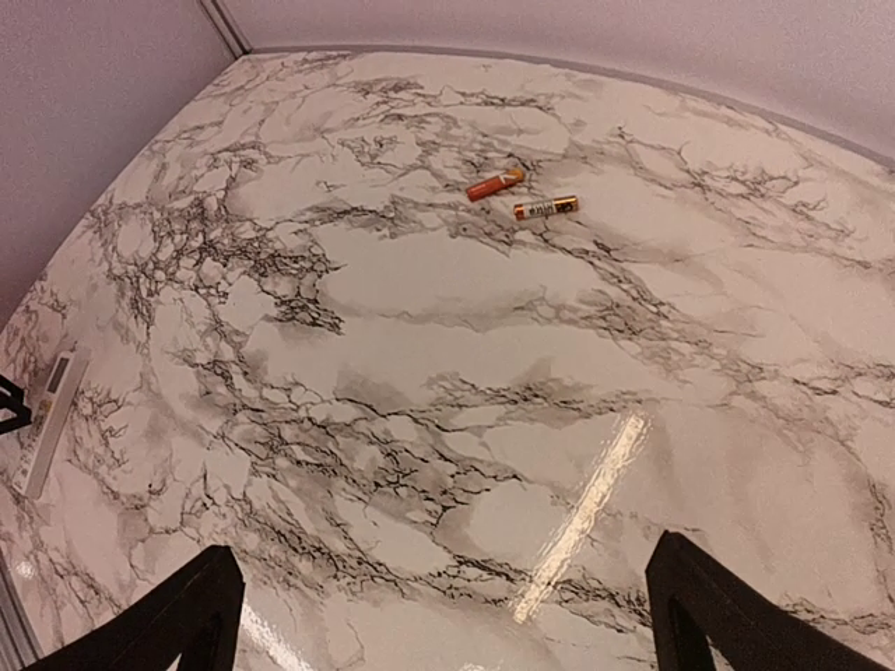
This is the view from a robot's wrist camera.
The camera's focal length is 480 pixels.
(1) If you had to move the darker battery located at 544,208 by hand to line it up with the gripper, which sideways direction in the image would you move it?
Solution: left
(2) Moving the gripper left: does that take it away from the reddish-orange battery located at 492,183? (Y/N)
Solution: Y
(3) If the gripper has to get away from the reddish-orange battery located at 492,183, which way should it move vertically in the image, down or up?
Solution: down
